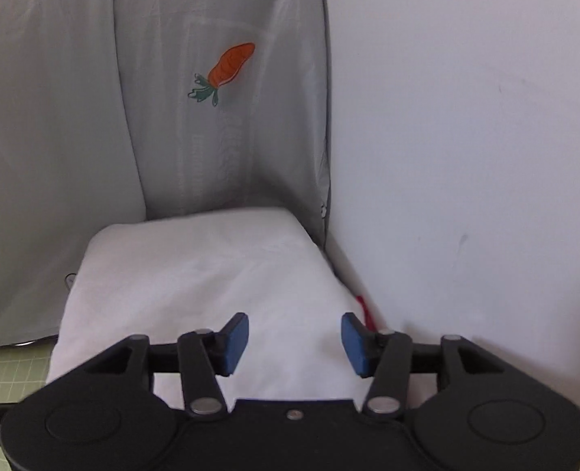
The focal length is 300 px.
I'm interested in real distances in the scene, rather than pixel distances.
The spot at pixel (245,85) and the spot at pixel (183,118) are 5.5 cm apart.
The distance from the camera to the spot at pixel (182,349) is 7.9 cm.
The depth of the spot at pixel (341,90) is 18.8 cm.
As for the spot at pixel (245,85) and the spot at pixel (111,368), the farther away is the spot at pixel (245,85).
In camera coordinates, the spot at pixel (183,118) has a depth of 21.6 cm.
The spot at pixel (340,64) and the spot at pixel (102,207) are 21.1 cm apart.
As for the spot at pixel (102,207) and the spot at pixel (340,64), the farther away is the spot at pixel (102,207).
